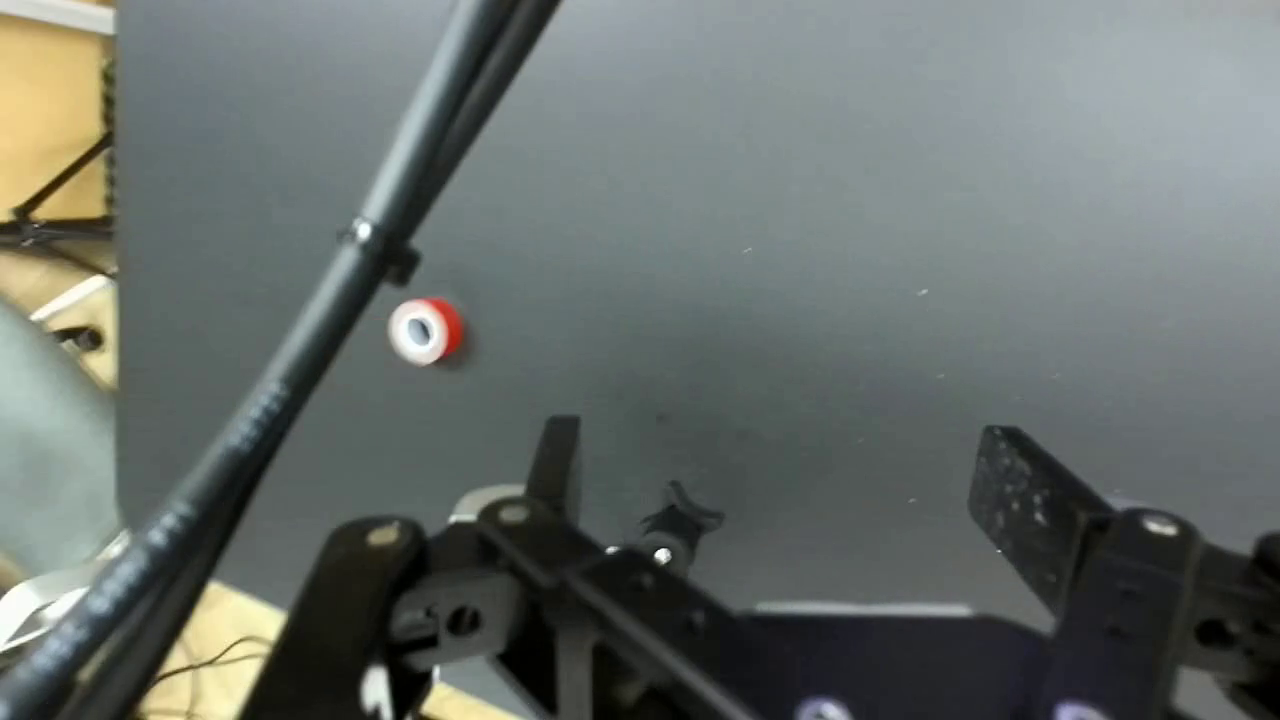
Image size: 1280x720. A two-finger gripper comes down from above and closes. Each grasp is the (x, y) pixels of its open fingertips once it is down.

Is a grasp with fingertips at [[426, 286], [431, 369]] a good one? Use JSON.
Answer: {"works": true}

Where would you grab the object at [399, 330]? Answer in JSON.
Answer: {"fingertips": [[413, 287], [445, 368]]}

